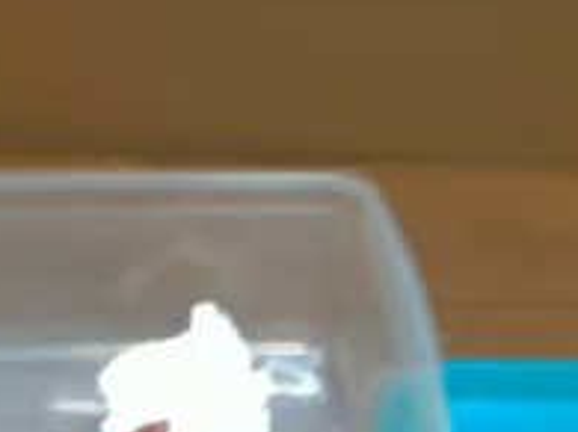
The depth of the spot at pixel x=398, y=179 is 26.4 inches.
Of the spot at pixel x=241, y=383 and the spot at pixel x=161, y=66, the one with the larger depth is the spot at pixel x=161, y=66.
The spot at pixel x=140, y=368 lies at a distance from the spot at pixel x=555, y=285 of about 10.3 inches.
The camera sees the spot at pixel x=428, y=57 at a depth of 25.7 inches.
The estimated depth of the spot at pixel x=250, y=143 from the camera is 26.8 inches.
